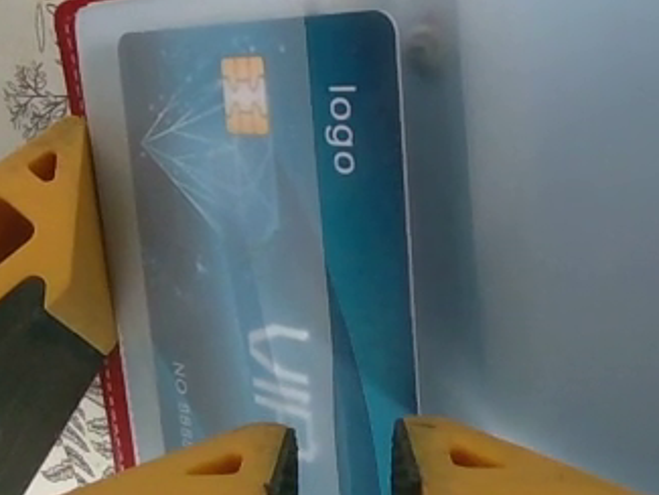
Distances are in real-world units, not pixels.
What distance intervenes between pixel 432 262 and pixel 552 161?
22 millimetres

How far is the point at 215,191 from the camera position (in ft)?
0.39

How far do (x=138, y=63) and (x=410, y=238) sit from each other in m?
0.05

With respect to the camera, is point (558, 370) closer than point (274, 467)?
No

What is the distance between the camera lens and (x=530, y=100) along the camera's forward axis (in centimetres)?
9.7

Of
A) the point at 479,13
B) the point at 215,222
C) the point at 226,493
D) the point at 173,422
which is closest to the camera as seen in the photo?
the point at 226,493

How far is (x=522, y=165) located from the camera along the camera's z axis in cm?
9.8

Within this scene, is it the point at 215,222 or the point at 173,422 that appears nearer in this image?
the point at 215,222

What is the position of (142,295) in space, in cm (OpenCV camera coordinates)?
(-3.2, 0.8, 13.8)

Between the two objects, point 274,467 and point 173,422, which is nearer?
point 274,467

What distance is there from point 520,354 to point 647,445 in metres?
0.02

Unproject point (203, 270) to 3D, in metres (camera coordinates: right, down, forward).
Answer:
(-0.019, 0.003, 0.124)

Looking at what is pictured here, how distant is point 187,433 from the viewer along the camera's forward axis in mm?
137

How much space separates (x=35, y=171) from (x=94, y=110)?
14 mm

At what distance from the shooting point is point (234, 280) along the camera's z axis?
0.12m

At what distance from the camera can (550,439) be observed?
106 mm

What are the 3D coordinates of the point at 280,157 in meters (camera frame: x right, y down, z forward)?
(-0.006, -0.012, 0.106)

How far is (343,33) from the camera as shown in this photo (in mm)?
97

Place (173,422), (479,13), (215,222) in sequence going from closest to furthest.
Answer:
(479,13) → (215,222) → (173,422)

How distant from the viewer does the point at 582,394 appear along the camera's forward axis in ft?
0.33

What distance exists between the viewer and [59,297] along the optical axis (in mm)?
120

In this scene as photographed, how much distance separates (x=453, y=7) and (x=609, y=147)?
0.088 ft

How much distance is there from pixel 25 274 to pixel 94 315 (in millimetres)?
17
